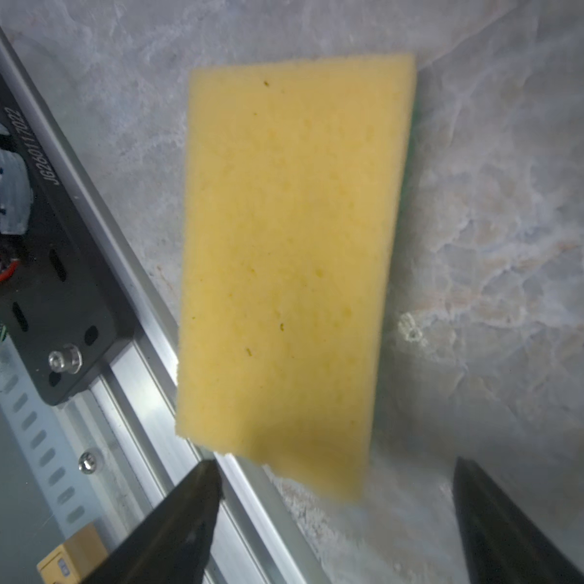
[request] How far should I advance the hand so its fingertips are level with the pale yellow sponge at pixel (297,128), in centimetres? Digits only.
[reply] 4.0
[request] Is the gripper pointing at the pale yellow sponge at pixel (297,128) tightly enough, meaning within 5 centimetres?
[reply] No.
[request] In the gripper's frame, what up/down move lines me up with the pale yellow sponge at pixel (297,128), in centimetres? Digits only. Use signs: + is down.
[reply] -8.5
